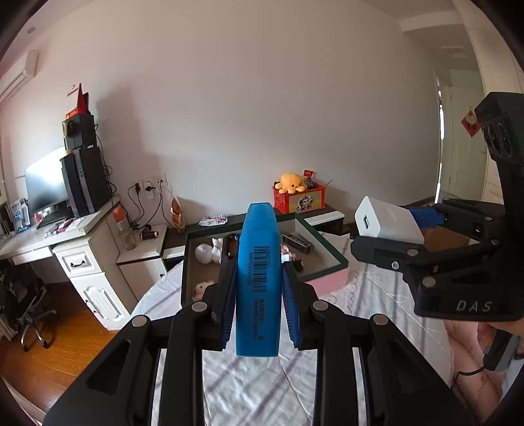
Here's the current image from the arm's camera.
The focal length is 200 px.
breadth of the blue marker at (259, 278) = 2.3 centimeters
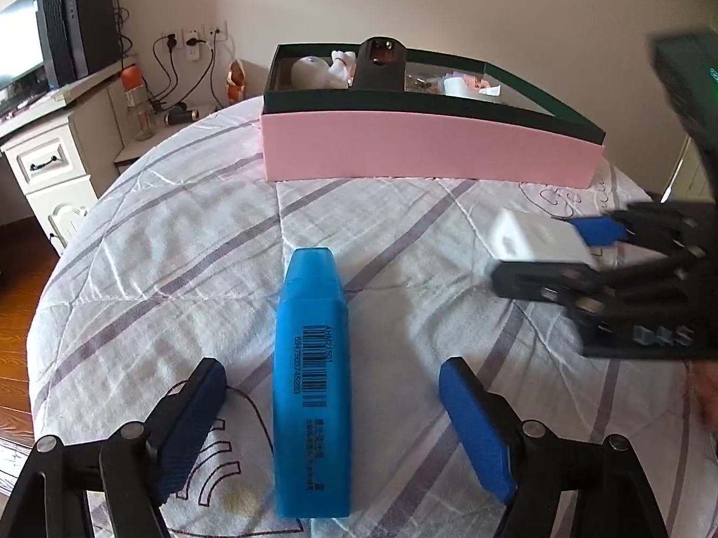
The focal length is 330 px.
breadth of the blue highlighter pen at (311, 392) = 2.3 centimeters
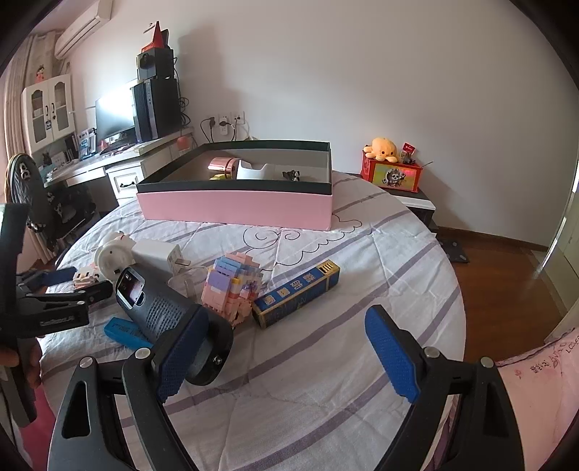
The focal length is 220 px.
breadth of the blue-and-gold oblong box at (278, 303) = 2.1 centimeters
